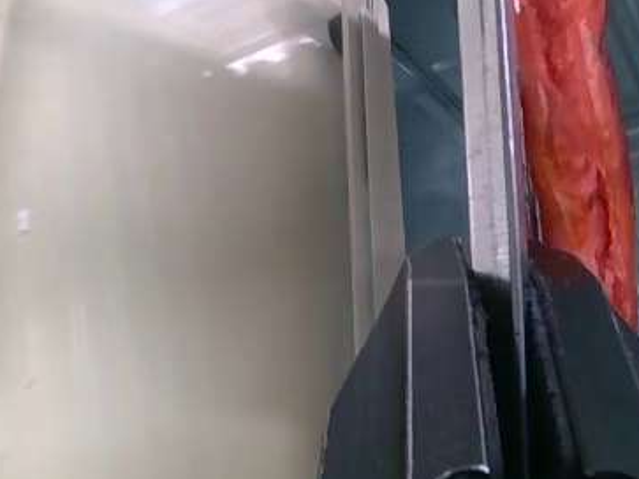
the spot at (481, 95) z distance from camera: 8.4 centimeters.
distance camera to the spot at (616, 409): 5.9 centimeters.
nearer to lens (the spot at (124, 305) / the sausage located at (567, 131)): The sausage located at (567, 131).
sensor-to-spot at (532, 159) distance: 10.2 centimeters.
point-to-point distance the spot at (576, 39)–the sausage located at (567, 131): 1.6 centimeters.
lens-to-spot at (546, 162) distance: 10.2 centimeters.
